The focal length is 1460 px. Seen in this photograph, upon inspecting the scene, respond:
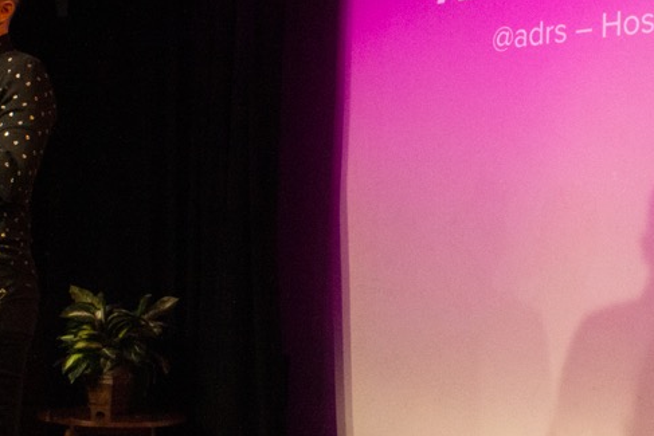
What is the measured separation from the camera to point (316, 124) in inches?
200

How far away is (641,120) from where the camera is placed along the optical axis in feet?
13.1

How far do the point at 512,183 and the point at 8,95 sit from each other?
1806mm

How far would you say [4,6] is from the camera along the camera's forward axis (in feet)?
10.2

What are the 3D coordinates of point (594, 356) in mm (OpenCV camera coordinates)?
(749, 388, 4072)

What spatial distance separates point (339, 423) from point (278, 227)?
73cm

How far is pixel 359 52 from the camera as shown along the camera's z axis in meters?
4.93

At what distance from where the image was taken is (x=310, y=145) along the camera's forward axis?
5.12 metres

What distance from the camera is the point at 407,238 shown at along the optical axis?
470cm

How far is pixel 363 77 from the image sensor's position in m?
4.90

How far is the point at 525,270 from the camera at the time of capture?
4299mm

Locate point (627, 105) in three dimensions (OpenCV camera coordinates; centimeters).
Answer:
(83, -31, 404)

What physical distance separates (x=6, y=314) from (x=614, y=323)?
5.93ft

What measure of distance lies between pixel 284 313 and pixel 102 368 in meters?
0.68

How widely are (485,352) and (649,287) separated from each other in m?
0.65

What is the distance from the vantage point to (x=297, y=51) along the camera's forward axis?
520 cm

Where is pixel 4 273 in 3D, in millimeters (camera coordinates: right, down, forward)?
(-651, 112, 2955)
